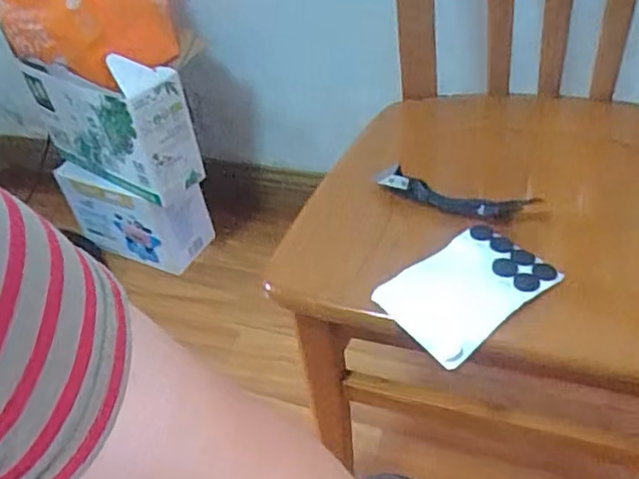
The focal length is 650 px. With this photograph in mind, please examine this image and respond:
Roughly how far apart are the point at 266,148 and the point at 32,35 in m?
0.500

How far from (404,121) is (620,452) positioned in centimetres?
43.0

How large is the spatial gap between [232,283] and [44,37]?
0.553 m

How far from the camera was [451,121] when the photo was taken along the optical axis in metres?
0.800

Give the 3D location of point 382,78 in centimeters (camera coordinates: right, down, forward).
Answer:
(10.4, -26.5, 107.9)

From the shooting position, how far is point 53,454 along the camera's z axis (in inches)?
9.33

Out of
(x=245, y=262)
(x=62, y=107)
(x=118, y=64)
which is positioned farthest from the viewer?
(x=245, y=262)

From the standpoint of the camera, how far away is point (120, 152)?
1151mm

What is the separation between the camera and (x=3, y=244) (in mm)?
224

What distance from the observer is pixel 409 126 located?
0.811 m

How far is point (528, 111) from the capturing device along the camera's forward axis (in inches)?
30.87

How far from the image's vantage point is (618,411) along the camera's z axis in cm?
63.0

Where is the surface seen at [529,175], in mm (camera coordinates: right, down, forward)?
(268, -81, 846)

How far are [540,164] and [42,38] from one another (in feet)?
2.595

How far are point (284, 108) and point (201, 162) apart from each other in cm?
20.4

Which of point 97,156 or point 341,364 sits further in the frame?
point 97,156

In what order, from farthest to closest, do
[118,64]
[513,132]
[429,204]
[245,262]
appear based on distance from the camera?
1. [245,262]
2. [118,64]
3. [513,132]
4. [429,204]

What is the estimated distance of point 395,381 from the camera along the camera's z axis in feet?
2.316

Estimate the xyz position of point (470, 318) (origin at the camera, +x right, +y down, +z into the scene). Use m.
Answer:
(0.130, 0.067, 0.565)

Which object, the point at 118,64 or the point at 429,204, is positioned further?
the point at 118,64

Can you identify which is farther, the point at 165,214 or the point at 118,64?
the point at 165,214

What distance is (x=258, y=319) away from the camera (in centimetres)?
122.0

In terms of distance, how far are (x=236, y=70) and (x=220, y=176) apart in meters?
0.250
